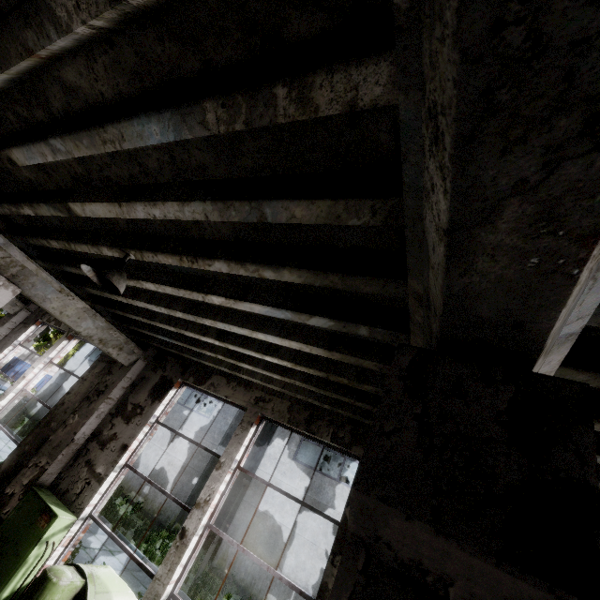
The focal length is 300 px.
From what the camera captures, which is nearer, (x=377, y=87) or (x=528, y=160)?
(x=528, y=160)

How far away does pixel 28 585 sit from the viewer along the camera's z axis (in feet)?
13.2

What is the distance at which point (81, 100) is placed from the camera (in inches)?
76.9

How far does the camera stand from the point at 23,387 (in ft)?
23.7

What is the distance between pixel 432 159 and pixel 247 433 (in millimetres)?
4770

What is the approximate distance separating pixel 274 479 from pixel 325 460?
8634mm

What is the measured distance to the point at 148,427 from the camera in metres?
5.41

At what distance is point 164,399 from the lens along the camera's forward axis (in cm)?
561

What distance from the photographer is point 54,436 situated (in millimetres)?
5477

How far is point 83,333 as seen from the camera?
17.4 ft

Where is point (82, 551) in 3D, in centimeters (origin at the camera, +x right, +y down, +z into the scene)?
(-592, 686, 818)

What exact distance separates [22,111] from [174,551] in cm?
503

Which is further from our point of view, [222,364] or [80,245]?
[222,364]

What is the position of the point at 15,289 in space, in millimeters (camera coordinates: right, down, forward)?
(-4109, -156, 4332)

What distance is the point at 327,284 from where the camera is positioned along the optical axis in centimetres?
202

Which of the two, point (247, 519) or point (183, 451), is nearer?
point (247, 519)

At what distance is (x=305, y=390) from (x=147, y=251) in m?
2.72

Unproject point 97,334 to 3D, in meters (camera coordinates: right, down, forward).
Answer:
(-3.68, 0.62, 5.47)

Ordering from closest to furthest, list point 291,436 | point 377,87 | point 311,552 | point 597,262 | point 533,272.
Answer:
1. point 533,272
2. point 597,262
3. point 377,87
4. point 311,552
5. point 291,436

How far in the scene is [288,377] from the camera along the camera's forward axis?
3.93m

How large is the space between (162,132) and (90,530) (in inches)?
513

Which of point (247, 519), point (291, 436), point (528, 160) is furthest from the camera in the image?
point (291, 436)

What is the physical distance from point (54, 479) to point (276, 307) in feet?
18.5
